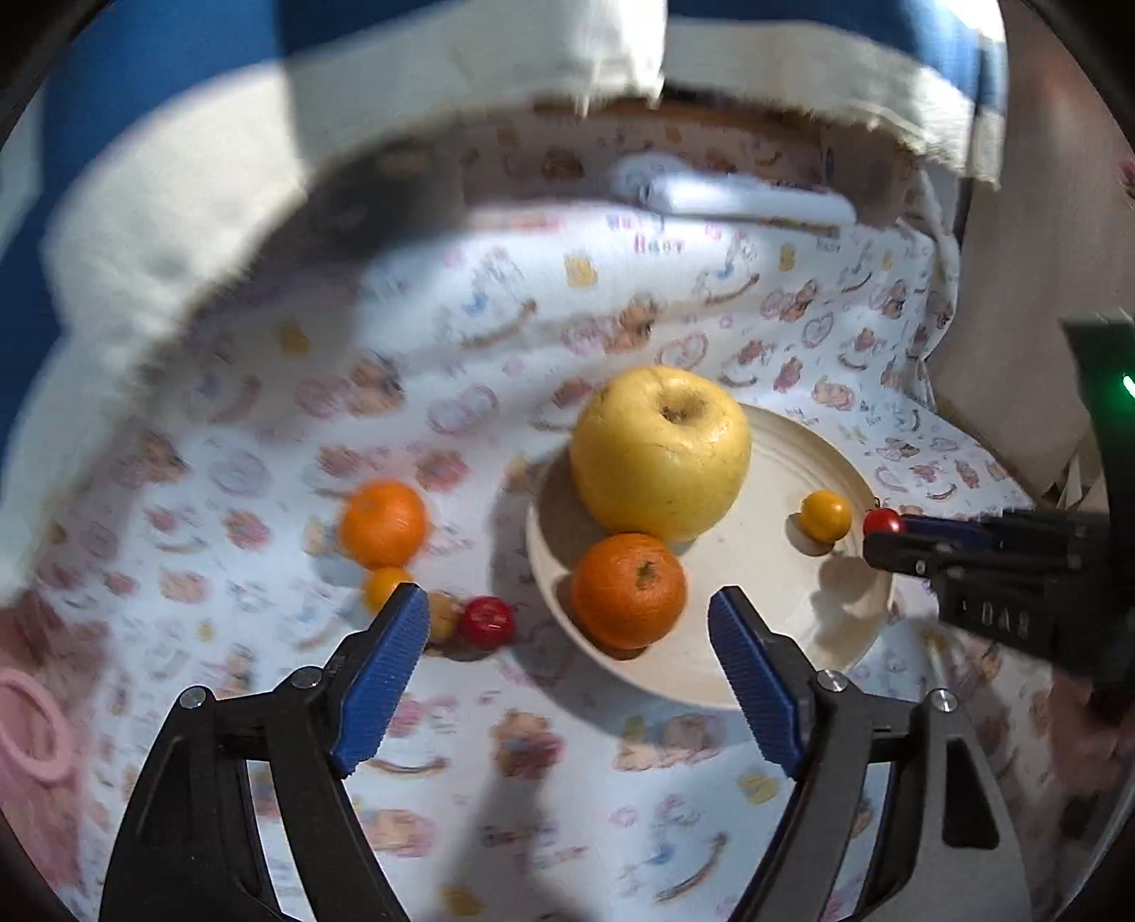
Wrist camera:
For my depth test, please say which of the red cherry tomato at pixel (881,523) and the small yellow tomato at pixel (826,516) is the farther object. The small yellow tomato.
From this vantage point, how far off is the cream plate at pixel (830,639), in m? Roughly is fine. About 0.17 m.
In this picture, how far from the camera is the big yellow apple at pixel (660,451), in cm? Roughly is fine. About 18 cm.
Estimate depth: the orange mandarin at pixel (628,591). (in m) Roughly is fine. About 0.16 m.
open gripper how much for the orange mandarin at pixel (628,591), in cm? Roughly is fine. About 5 cm.
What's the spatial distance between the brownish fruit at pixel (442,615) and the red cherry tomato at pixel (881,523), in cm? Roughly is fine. About 21 cm.
